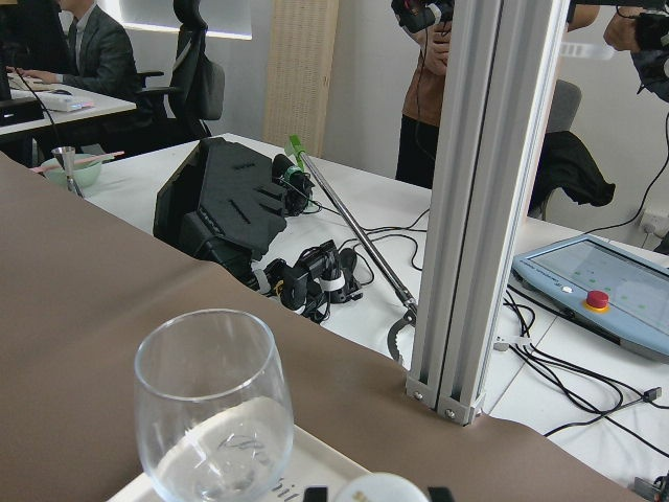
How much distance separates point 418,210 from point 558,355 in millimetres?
508

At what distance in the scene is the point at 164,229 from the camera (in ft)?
2.517

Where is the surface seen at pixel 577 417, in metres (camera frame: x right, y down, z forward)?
(0.289, 0.201, 0.578)

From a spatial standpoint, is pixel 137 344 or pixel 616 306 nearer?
pixel 137 344

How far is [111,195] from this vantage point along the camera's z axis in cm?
114.6

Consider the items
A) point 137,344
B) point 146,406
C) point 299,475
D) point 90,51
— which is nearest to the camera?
point 146,406

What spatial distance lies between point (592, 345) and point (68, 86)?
246.0cm

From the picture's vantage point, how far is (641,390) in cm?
61.9

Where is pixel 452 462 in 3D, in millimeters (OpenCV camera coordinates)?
(96, 176, 398)

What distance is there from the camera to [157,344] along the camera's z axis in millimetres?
232

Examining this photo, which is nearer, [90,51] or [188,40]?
[90,51]

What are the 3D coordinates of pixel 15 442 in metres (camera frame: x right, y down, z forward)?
(-0.275, 0.166, 0.413)

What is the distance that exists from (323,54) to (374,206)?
1.650 metres

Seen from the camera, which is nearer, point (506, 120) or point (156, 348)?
point (156, 348)

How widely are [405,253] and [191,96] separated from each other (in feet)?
6.951

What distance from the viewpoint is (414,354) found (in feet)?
1.440

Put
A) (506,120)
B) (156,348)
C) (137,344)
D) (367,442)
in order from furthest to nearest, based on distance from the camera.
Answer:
(137,344)
(367,442)
(506,120)
(156,348)

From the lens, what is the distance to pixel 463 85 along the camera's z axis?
0.322 metres

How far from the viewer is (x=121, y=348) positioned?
52.0 cm

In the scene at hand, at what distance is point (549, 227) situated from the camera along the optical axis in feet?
3.428

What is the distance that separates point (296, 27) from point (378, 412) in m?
2.462

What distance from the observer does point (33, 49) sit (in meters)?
1.764

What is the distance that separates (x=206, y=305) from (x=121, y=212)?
58.2 cm
